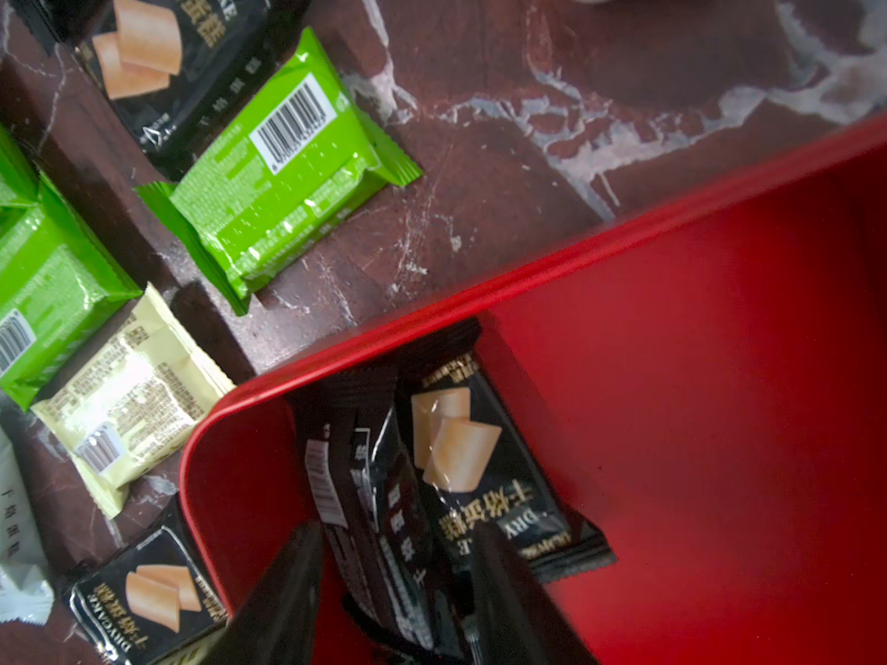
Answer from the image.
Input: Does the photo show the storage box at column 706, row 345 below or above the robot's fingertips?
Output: In the photo, the storage box at column 706, row 345 is above the robot's fingertips.
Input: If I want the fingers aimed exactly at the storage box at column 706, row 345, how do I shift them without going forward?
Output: Jog 9.6 cm to the right and 3.1 cm up.
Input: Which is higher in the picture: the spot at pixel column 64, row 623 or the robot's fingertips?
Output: The robot's fingertips are higher in the picture.
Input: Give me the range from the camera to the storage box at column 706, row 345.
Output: 11.6 cm, roughly.
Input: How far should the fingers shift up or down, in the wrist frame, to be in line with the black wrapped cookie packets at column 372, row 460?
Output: 1.0 cm up relative to the gripper axis.
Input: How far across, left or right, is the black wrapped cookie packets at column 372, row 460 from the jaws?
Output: It comes to 0.7 cm to the left.
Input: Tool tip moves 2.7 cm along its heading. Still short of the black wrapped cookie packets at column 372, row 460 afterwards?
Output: no
